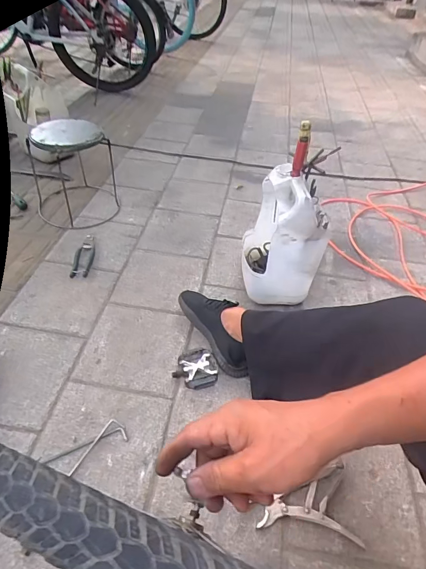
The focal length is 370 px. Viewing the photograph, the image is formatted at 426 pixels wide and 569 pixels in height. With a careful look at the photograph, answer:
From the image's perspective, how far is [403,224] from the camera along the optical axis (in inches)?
54.47

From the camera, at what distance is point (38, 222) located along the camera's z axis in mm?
1221

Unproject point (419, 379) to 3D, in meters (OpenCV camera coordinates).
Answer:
(0.176, 0.081, 0.316)

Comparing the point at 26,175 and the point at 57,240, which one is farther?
the point at 26,175

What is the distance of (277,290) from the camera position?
99.8 cm

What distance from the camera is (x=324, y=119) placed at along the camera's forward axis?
82.94 inches

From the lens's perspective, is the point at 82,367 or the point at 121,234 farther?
the point at 121,234

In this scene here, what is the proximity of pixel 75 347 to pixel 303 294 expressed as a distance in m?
0.610

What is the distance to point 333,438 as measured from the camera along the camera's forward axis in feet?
0.966

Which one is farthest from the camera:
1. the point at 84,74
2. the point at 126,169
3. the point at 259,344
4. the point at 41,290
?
the point at 84,74

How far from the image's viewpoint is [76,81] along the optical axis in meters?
2.091

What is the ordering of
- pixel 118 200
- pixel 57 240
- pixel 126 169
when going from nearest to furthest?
pixel 57 240 → pixel 118 200 → pixel 126 169

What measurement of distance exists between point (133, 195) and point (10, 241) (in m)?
0.456

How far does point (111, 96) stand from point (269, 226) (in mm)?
1419

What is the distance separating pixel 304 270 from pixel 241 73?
185.1cm

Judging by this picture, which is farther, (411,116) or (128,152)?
(411,116)

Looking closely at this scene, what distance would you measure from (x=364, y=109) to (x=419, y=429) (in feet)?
7.729

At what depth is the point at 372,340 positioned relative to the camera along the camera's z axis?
56.7 centimetres

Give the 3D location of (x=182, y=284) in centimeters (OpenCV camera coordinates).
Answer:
(-8.9, -0.1, 109.0)

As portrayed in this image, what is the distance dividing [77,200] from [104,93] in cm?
95.6

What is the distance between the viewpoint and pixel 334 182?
1.585 m

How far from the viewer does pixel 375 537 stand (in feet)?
2.163

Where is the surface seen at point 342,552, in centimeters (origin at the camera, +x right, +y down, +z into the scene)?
(22.6, 46.5, 64.3)
